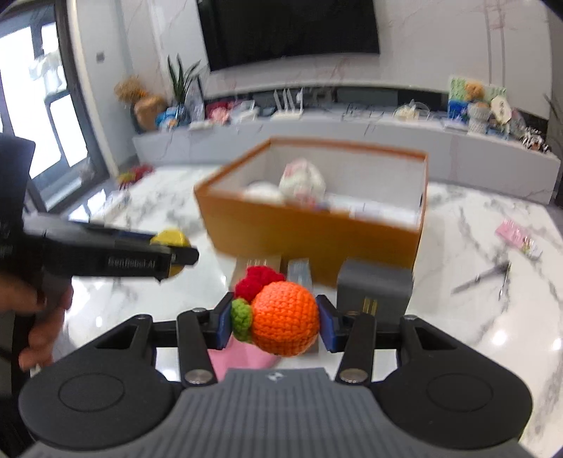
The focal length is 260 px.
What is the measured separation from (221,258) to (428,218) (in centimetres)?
35.8

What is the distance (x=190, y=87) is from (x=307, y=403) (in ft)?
7.61

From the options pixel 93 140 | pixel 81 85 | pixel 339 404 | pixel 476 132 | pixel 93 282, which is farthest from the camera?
pixel 93 140

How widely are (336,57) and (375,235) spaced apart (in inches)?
62.09

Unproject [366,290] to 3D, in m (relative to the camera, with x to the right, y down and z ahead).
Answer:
(0.084, 0.050, 0.237)

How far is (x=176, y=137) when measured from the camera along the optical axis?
77.01 inches

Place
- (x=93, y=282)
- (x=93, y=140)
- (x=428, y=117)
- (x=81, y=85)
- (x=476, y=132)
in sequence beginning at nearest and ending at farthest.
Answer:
(x=93, y=282)
(x=476, y=132)
(x=428, y=117)
(x=81, y=85)
(x=93, y=140)

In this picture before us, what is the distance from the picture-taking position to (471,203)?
1.401 ft

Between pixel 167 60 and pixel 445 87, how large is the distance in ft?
6.56

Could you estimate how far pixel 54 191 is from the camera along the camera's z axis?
213.5 centimetres

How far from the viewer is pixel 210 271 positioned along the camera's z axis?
15.19 inches

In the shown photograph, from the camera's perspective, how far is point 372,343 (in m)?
0.07

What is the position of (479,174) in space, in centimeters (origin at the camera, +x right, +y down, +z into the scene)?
(113.9, -35.6, 114.0)

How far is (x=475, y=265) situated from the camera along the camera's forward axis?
30.8 cm

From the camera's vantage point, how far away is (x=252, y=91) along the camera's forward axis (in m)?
1.72

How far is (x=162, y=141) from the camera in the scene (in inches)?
81.01

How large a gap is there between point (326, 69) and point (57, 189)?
2.94 m

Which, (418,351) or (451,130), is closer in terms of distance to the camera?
(418,351)

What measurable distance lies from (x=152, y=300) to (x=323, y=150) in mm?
374

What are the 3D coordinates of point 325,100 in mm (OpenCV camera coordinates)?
(311, -889, 1533)

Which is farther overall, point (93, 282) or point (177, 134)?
point (177, 134)

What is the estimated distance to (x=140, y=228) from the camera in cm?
52.2

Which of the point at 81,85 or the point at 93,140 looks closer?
the point at 81,85
